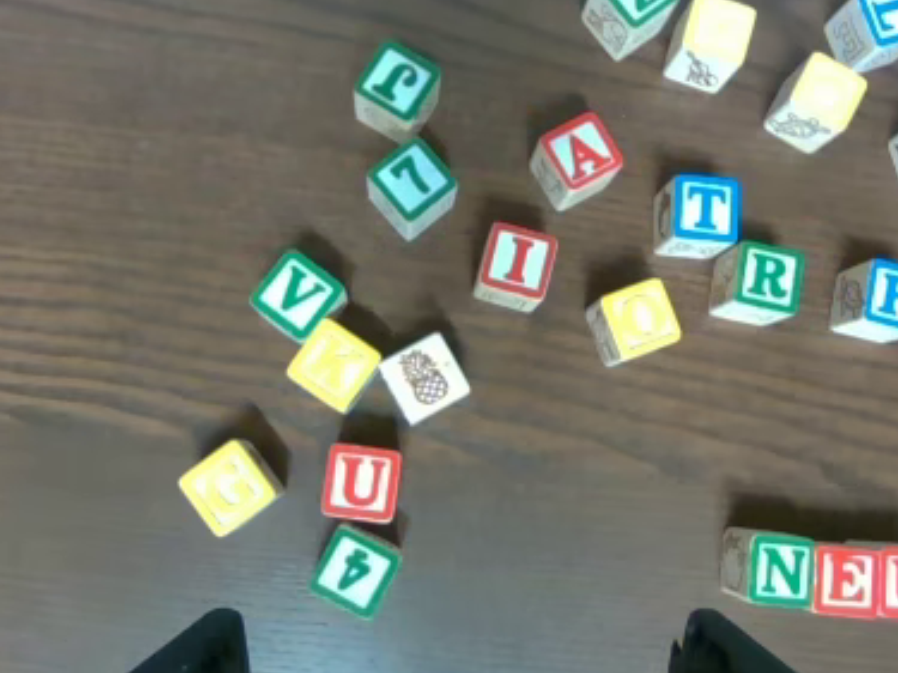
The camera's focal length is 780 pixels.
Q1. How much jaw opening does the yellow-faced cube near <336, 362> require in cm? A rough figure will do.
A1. 3 cm.

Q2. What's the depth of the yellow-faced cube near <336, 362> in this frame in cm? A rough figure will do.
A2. 33 cm.

